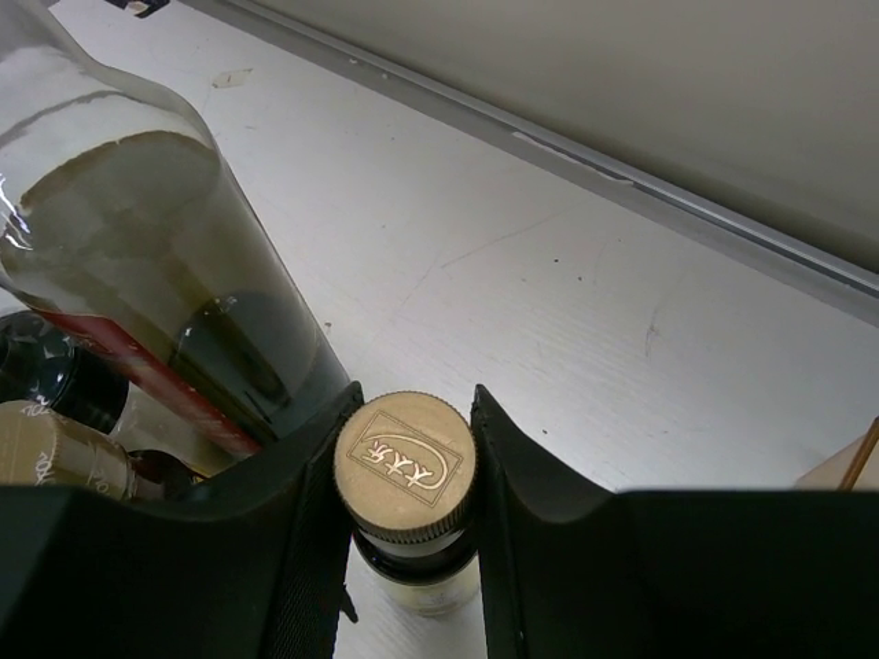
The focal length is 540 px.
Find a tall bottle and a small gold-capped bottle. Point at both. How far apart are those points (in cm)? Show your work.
Tall bottle: at (135, 243), depth ~ 12.5 cm
Small gold-capped bottle: at (407, 449), depth ~ 10.2 cm
Gap across the image ~ 7.8 cm
Depth gap = 12.5 - 10.2 = 2.3 cm
Straight-line distance = sqrt(gap across the image**2 + depth gap**2) = sqrt(7.8**2 + 2.3**2) = 8.1 cm
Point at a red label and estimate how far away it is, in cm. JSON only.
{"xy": [99, 332], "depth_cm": 13.6}
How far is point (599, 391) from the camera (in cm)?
26.4
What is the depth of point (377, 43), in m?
0.453
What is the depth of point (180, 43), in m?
0.469
